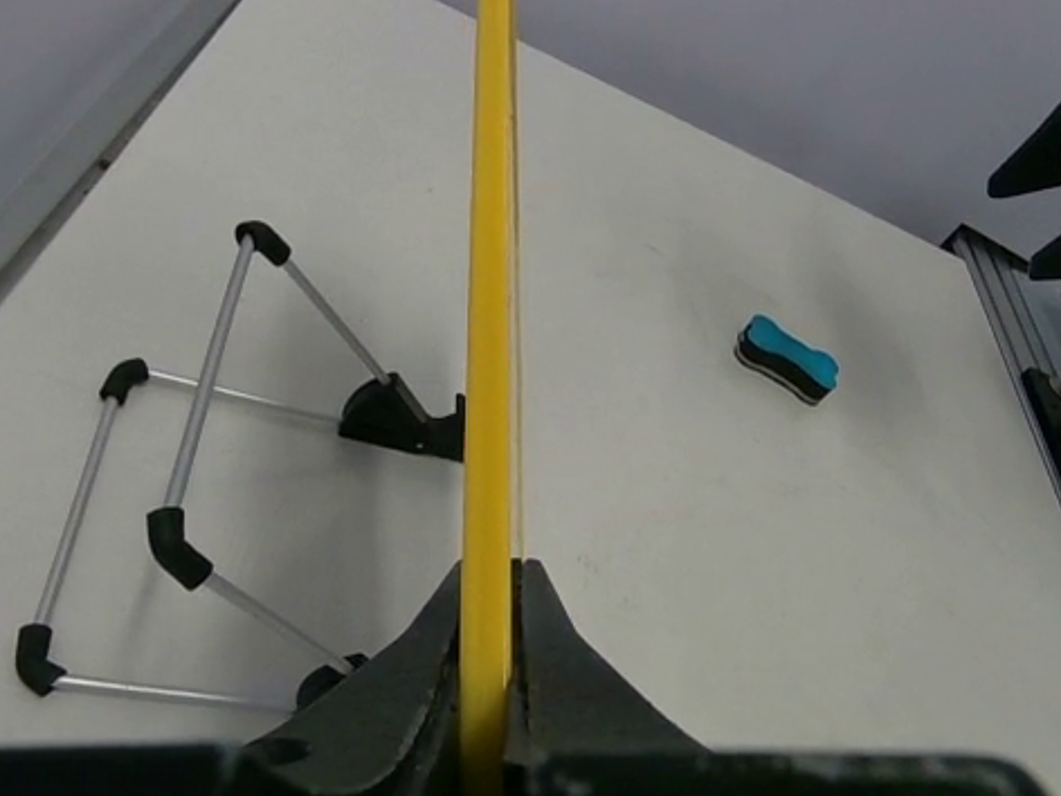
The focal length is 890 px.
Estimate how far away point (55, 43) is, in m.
0.45
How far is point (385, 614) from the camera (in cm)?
38.2
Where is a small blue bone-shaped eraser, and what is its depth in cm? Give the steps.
Pixel: (767, 349)
Edge pixels: (743, 333), (833, 388)
Span in the image = √((833 − 743)² + (388 − 333)²) = 105 px
Real span ≈ 7.3 cm
Distance from the camera = focal length × real span ÷ span in the image = 890 × 7.3 ÷ 105 = 61.9 cm
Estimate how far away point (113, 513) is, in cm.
35.8
